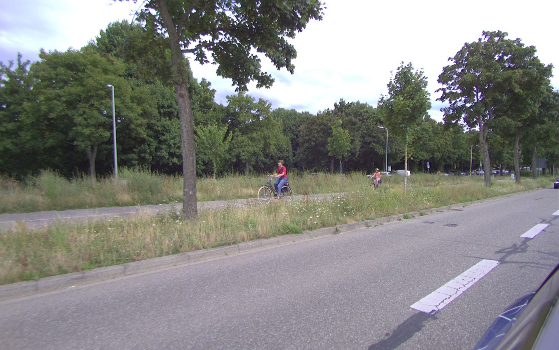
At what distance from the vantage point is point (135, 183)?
11.6 meters

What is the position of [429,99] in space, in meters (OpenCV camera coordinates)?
(6.45, -2.89, 12.13)

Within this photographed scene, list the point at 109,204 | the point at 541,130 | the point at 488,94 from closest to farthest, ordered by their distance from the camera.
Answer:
the point at 109,204, the point at 488,94, the point at 541,130

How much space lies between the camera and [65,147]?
2739 cm

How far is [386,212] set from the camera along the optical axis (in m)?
9.81

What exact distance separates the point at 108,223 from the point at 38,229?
1186 mm

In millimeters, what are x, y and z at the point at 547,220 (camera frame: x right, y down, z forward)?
(8625, 1487, 9170)

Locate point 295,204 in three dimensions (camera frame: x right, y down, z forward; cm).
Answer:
(56, 89, 825)

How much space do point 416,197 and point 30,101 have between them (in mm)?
28461

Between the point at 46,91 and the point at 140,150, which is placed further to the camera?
the point at 140,150

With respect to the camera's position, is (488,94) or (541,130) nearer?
(488,94)

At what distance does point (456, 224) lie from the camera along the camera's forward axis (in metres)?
8.64

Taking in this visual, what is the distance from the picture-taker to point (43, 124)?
2567 cm

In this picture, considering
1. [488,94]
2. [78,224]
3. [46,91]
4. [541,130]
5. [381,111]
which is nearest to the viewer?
[78,224]

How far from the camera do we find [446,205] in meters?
12.4

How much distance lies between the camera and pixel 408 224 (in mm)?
8532

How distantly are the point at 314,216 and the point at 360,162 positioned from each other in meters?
52.5

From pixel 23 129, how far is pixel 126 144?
24.4ft

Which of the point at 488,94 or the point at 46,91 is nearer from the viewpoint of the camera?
the point at 46,91

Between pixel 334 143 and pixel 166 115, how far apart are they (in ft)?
51.1

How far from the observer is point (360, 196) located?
374 inches

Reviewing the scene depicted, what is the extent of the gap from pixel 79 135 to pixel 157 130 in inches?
236

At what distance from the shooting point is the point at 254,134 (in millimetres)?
29177
